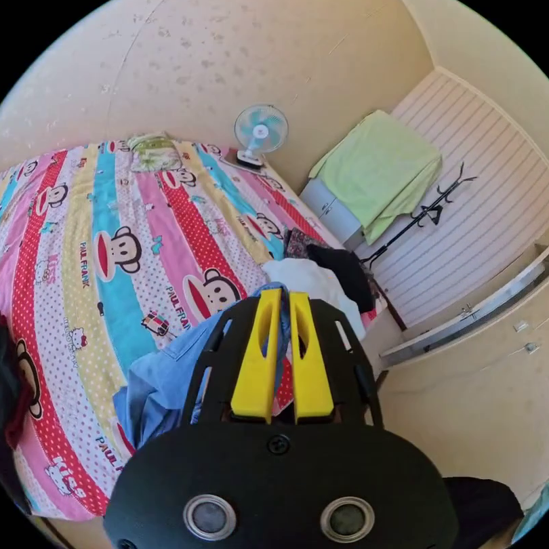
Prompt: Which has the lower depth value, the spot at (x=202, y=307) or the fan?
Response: The spot at (x=202, y=307) is closest.

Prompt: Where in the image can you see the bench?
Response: I can't tell, because I don't see any bench.

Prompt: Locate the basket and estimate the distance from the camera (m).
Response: I can't tell, because I don't see any basket.

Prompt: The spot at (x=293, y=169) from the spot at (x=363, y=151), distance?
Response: My estimate is 0.77 meters.

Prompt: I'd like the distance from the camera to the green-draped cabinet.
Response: Roughly 1.59 meters.

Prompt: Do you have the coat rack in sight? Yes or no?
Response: yes

